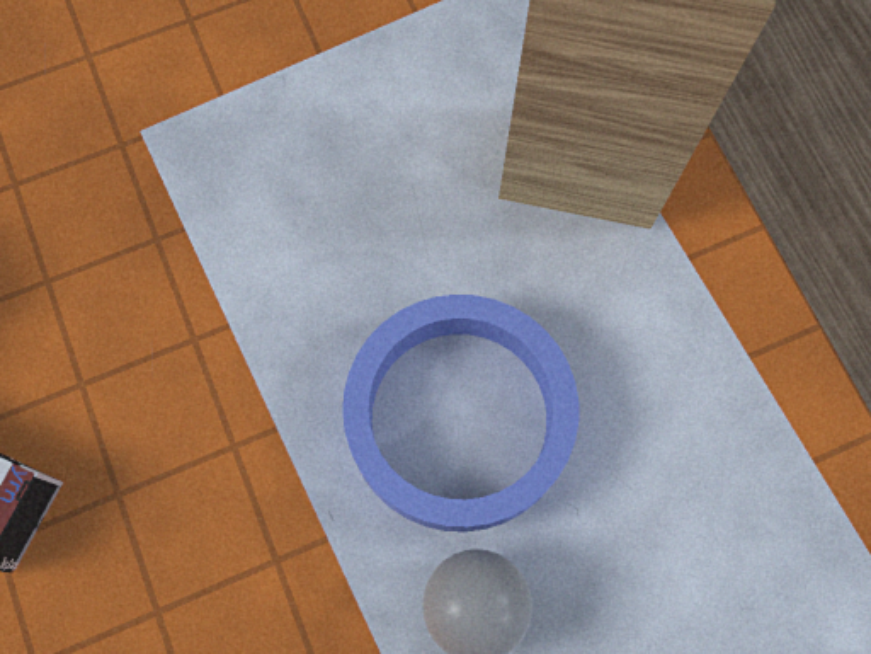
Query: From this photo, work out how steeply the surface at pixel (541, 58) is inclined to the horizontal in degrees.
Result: approximately 90°
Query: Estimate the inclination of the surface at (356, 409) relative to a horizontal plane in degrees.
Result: approximately 0°
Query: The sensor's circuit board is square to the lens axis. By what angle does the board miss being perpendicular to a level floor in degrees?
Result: approximately 73°
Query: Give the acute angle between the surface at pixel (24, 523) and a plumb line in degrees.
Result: approximately 0°
